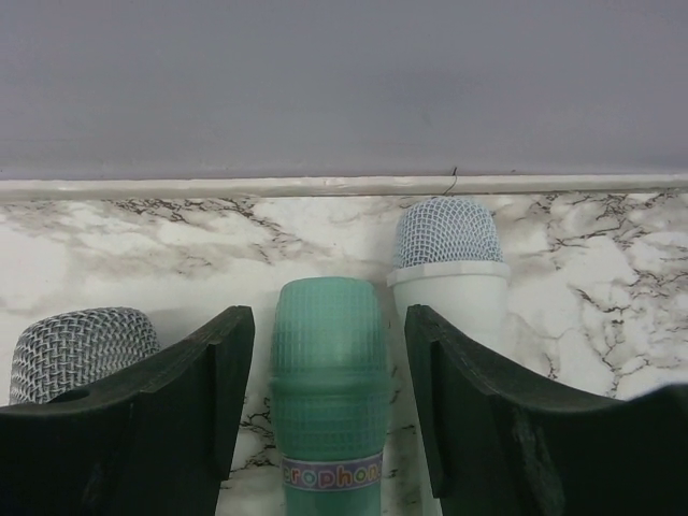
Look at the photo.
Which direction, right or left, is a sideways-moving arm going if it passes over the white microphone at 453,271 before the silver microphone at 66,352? left
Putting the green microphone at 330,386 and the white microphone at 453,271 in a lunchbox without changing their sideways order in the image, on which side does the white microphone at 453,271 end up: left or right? right
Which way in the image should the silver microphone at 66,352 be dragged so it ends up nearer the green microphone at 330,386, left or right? right
